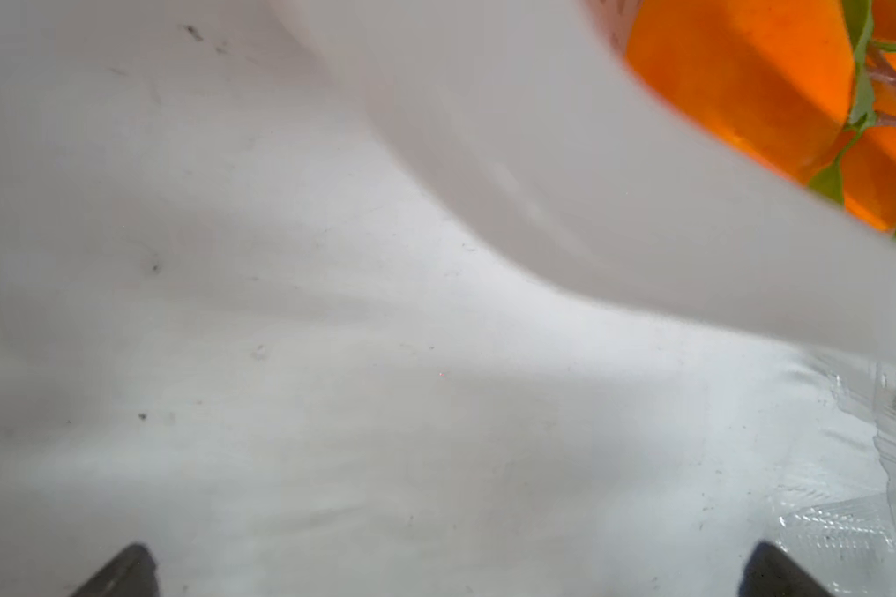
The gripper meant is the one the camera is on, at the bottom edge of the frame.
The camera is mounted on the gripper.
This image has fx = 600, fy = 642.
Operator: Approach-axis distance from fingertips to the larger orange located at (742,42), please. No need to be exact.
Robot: About 0.08 metres, forward only.
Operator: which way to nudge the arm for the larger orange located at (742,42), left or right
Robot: Right for the larger orange located at (742,42).
